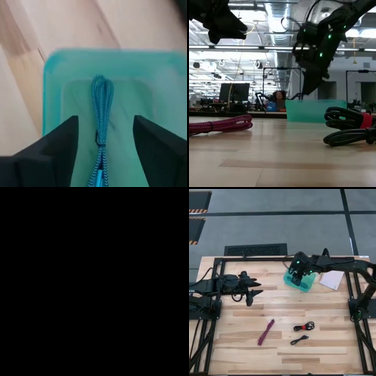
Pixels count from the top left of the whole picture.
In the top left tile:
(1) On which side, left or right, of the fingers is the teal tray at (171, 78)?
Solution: Right
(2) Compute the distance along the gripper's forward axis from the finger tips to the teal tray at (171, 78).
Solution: 10.1 centimeters
